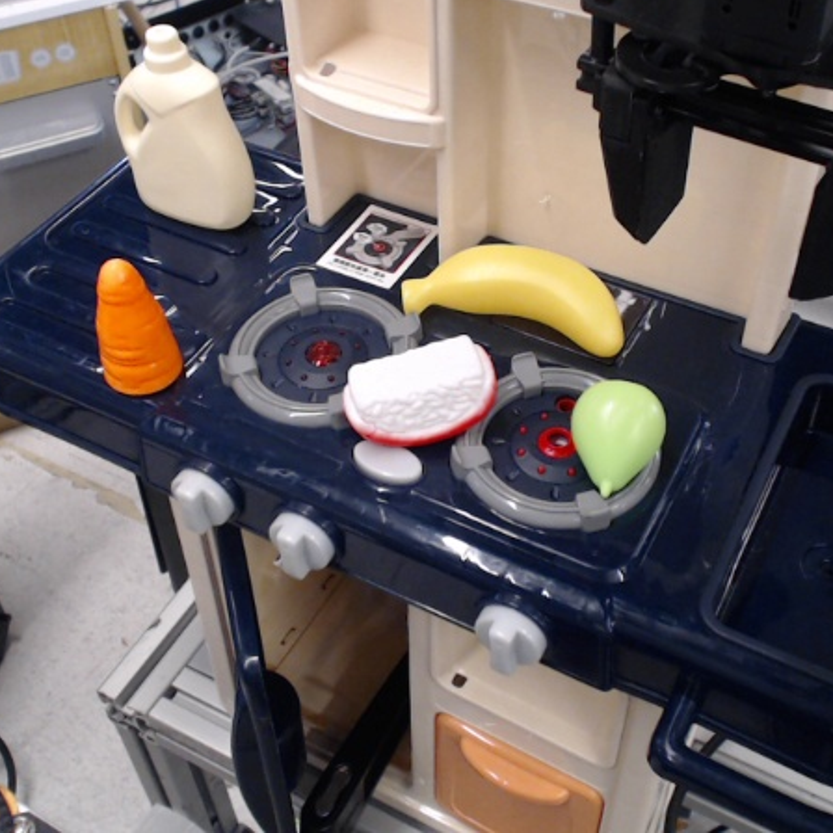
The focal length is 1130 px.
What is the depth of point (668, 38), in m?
0.281
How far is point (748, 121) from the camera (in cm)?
29.0
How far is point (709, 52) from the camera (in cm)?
27.5
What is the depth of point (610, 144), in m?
0.308
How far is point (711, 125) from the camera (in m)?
0.297
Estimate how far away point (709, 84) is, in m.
0.295
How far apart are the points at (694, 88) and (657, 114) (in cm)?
1.1
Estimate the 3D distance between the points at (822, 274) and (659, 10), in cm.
8.0
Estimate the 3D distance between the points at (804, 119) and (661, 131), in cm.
4.1
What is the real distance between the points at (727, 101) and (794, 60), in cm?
2.8
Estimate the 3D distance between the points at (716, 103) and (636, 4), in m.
0.032
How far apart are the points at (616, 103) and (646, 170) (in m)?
0.022
